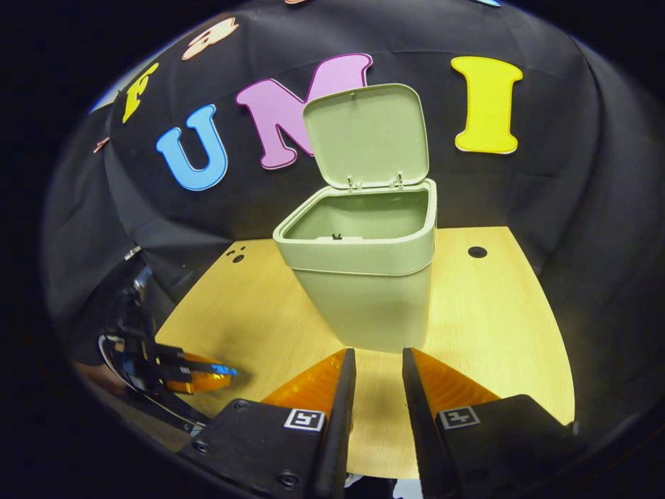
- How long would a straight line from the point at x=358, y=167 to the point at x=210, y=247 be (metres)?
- 0.905 m.
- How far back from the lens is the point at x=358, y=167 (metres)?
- 0.354 m.
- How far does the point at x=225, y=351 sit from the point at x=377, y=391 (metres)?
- 0.369 m.
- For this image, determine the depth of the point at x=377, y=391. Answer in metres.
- 0.290 m.
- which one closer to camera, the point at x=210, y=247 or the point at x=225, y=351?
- The point at x=225, y=351.
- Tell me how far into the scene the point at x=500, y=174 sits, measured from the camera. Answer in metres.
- 0.423 m.
